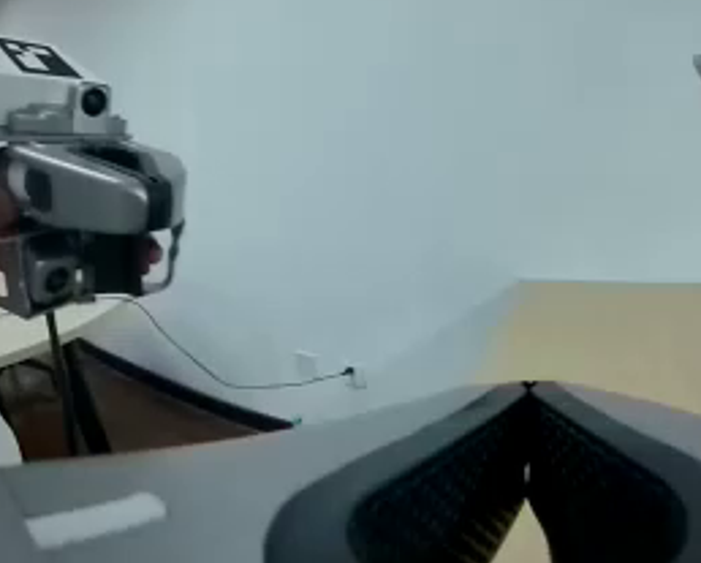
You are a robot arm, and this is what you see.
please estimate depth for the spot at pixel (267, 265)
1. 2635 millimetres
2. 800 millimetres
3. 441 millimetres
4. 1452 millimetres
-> 4. 1452 millimetres
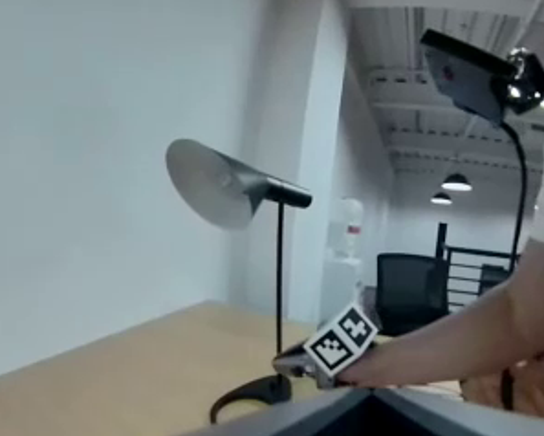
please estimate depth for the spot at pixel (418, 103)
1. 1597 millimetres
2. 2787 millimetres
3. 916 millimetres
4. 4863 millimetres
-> 2. 2787 millimetres
